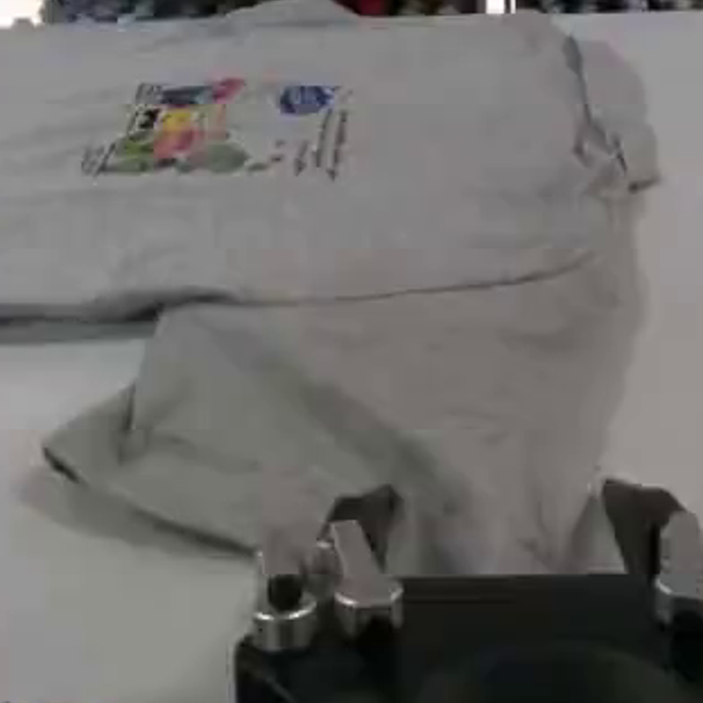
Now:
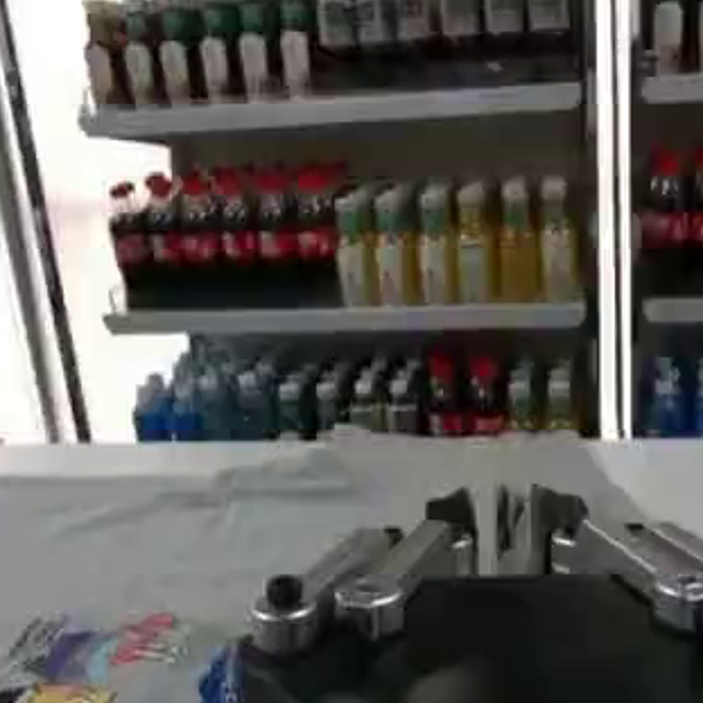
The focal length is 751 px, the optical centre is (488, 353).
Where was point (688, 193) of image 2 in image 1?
out of view
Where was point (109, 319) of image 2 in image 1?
out of view
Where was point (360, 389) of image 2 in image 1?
hidden
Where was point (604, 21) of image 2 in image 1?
out of view
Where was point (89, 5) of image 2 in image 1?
out of view
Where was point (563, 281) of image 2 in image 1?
out of view
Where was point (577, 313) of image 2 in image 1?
out of view
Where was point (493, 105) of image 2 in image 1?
out of view
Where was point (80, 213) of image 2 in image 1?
out of view
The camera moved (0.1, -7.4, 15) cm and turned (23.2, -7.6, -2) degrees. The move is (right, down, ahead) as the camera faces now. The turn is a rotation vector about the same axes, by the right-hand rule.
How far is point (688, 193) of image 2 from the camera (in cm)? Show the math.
In image 1: out of view, so can't triangulate
Depth by eye ≈ 124.0 cm
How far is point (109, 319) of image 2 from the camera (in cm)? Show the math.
In image 1: out of view, so can't triangulate
Depth by eye ≈ 139.6 cm
